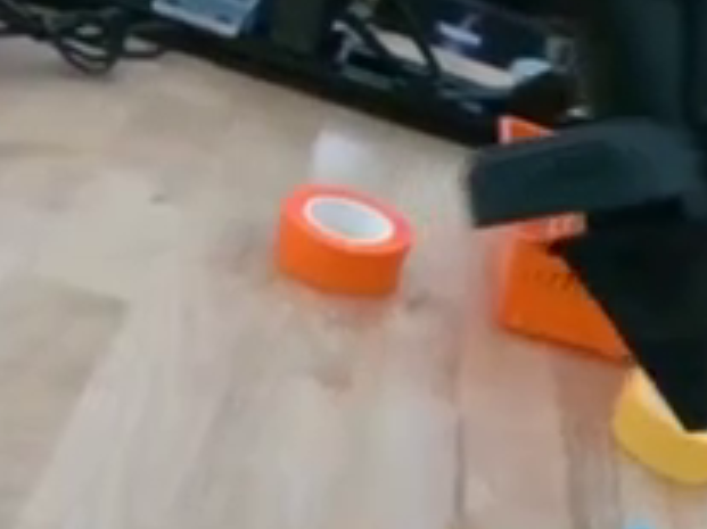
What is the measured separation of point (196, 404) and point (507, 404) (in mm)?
134

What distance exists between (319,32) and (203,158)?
16.3 centimetres

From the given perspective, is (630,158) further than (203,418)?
No

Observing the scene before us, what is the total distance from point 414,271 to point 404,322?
0.165ft

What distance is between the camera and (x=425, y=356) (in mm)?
499

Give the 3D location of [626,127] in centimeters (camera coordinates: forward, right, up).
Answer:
(30.0, 7.5, 3.8)

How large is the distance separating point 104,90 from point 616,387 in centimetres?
32.0

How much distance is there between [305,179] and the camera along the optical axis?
622 millimetres

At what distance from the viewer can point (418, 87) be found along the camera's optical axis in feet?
2.413

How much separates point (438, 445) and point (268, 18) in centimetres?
37.1

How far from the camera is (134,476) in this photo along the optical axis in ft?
1.283

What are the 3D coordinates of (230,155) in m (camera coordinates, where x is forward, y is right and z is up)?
(0.621, -0.060, 0.056)

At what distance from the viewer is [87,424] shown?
1.341 feet

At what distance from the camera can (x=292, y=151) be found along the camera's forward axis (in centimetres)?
64.6

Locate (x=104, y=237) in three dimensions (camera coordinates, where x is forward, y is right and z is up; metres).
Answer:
(0.518, -0.103, 0.010)

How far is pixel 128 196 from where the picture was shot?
55.6 cm

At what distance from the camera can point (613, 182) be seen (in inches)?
11.43

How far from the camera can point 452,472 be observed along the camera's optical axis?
0.432 metres

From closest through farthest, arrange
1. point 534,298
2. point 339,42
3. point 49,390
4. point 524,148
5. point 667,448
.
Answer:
point 524,148 → point 49,390 → point 667,448 → point 534,298 → point 339,42

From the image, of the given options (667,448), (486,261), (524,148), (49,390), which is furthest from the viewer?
(486,261)

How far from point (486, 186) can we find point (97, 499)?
17.6 cm

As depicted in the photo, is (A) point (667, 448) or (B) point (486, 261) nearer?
(A) point (667, 448)

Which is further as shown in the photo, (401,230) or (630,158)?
(401,230)
